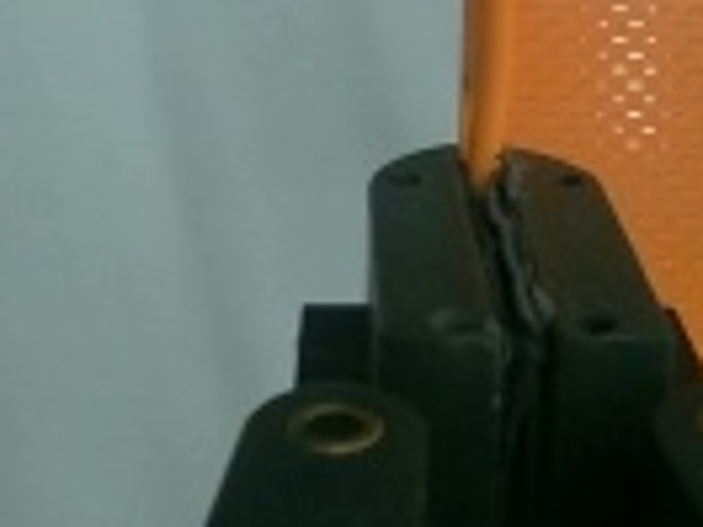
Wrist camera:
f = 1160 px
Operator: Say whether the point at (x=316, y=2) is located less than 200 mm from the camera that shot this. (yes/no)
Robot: no
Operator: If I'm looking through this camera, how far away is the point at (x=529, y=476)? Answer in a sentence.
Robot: From the lens, the point at (x=529, y=476) is about 77 mm away.
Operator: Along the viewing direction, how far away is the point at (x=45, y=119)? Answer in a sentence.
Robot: The point at (x=45, y=119) lies at roughly 202 mm from the camera.
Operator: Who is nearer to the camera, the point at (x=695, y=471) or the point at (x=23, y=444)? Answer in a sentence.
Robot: Of the point at (x=695, y=471) and the point at (x=23, y=444), nearest the camera position is the point at (x=695, y=471).
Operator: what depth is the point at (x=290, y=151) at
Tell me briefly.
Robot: The scene depth at the point at (x=290, y=151) is 232 mm.
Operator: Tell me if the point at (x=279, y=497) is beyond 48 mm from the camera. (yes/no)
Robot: yes
